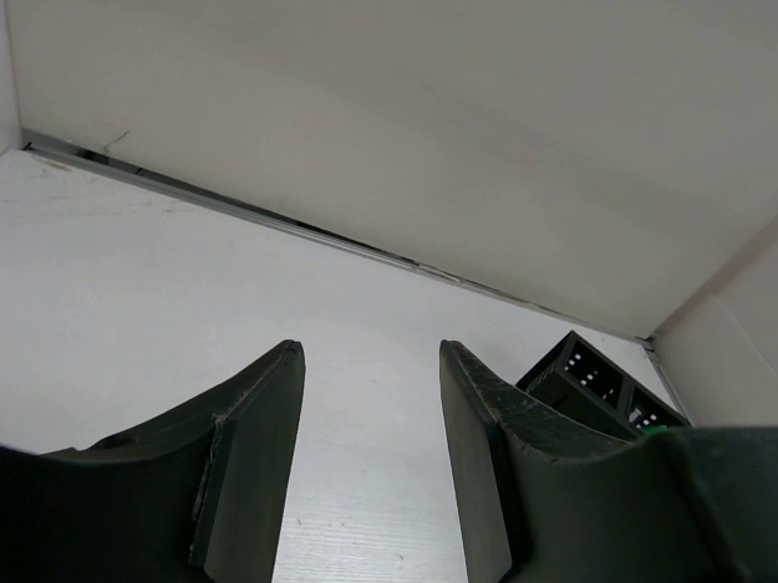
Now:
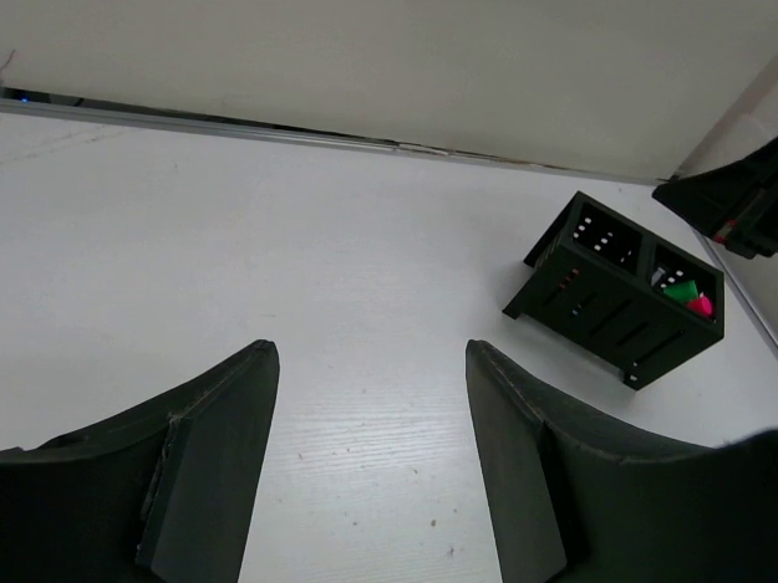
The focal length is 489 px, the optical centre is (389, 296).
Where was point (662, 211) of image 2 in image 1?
[640, 364]
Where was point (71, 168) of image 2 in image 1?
[145, 229]
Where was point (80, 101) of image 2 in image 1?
[165, 178]
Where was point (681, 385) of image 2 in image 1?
hidden
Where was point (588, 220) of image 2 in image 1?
[578, 356]
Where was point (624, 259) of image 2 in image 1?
[606, 396]
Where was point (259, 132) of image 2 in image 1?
[305, 232]
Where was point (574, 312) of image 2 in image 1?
hidden
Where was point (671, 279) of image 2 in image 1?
[646, 421]
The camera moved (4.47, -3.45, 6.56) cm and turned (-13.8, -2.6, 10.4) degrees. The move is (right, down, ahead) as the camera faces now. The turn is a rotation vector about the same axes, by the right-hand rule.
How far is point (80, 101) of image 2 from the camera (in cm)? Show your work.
Match in image 1: (165, 178)
Lens distortion: small
Without the rotation = (165, 178) rotated by (13.8, 2.6, -10.4) degrees = (145, 93)
Parallax in x = 145 - 80 = 65 px
Pixels from centre = 145 - 389 = -244 px
Depth = (focal length · move right - pixels from centre · move ahead) / parallax = (489 · 4.47 - (-244) · 6.56) / 65 = (2185.83 - (-1600.64)) / 65 = 3786.47 / 65 = 58.3 cm
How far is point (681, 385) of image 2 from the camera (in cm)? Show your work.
Match in image 1: hidden, so can't triangulate
Depth ≈ 59.8 cm
